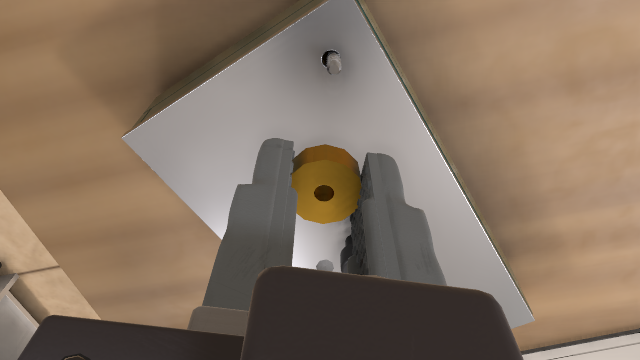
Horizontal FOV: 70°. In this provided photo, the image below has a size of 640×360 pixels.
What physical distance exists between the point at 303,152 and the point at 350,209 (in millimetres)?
25

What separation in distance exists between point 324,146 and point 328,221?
1.04 inches

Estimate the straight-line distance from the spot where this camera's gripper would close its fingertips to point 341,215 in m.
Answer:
0.014

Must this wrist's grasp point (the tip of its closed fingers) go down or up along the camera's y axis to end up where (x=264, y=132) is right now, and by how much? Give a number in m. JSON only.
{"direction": "up", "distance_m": 0.022}

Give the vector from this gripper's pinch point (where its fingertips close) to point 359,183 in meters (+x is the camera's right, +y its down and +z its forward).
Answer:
(0.012, 0.001, -0.010)

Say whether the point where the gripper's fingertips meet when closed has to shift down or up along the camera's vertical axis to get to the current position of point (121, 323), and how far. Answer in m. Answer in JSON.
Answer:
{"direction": "down", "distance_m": 0.022}

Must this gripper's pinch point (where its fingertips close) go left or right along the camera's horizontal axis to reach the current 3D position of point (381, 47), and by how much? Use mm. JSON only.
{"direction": "right", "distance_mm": 24}

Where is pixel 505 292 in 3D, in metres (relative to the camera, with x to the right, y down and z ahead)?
(0.110, 0.067, 0.269)

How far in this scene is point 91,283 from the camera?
344 millimetres

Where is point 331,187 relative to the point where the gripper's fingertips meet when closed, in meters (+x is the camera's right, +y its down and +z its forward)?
(0.002, 0.002, -0.009)

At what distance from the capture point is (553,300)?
1.138ft

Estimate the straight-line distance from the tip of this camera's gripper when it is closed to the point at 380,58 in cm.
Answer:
6.6

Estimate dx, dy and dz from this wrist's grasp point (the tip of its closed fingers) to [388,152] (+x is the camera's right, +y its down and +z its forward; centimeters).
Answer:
(3.2, -1.3, 5.9)

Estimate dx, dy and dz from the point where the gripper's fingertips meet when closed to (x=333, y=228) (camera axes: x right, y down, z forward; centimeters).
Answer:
(0.6, 2.6, 8.6)

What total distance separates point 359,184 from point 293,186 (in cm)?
2.2

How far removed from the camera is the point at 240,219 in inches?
4.36

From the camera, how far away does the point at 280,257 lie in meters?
0.103

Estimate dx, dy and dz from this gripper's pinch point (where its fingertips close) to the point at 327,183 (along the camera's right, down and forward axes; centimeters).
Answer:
(0.1, 0.1, -1.0)

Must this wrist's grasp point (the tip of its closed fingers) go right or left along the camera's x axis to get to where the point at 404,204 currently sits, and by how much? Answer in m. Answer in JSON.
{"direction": "right", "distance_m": 0.022}

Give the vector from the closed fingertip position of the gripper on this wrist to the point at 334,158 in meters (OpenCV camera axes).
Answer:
(0.003, -0.007, -0.013)
